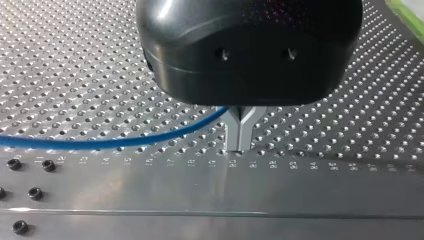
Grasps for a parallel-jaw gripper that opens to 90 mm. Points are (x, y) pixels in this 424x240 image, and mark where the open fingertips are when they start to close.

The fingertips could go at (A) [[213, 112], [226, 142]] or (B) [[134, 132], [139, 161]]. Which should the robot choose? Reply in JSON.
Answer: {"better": "B", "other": "slips"}

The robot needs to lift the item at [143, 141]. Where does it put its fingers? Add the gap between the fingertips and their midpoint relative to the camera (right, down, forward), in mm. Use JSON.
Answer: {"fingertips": [[127, 136], [131, 159]], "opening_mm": 30, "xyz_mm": [-83, 18, 294]}

